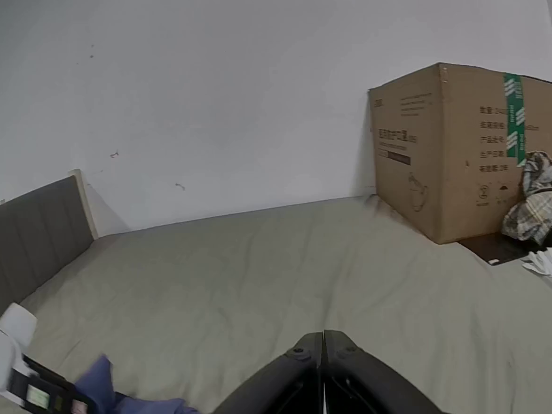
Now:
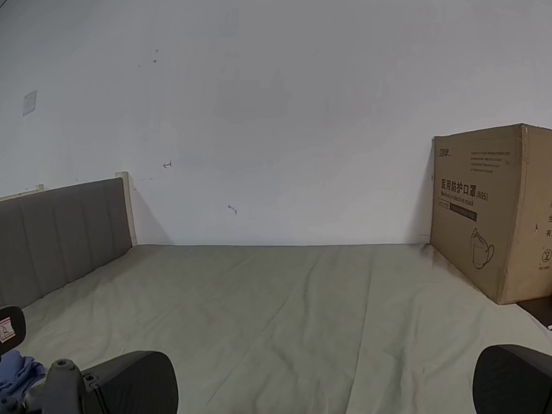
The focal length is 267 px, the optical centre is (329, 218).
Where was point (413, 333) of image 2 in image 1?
[345, 277]
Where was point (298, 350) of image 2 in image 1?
[235, 304]
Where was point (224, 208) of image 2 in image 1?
[172, 186]
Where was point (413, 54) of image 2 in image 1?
[341, 11]
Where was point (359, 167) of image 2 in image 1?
[296, 127]
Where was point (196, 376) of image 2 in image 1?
[147, 339]
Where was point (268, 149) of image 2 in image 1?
[206, 123]
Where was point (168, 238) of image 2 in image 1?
[126, 225]
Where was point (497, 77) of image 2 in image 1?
[431, 25]
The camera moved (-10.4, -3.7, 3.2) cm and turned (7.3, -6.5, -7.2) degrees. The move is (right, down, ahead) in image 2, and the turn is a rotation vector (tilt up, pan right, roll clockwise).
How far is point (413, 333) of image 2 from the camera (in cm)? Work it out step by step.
Match in image 1: (345, 277)
Lens distortion: too large to triangulate
Depth ≈ 54.7 cm
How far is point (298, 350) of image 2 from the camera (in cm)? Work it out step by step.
Match in image 1: (235, 304)
Lens distortion: too large to triangulate
Depth ≈ 49.8 cm
